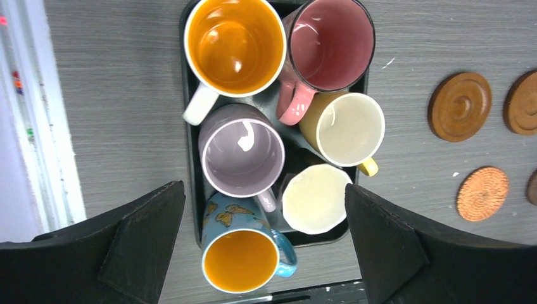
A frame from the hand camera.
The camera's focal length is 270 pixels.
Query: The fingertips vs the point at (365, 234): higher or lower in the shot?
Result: higher
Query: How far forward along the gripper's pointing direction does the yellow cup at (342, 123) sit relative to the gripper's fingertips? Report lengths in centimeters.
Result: 16.1 cm
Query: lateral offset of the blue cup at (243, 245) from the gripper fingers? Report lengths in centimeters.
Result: left by 2.9 cm
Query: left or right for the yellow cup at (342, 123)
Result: right
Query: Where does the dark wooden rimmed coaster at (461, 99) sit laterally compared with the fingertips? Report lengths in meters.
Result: right by 0.307 m
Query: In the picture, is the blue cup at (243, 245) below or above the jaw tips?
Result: below
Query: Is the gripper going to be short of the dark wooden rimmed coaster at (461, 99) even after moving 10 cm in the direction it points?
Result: yes
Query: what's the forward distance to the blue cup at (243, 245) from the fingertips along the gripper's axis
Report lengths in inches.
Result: 2.1 in
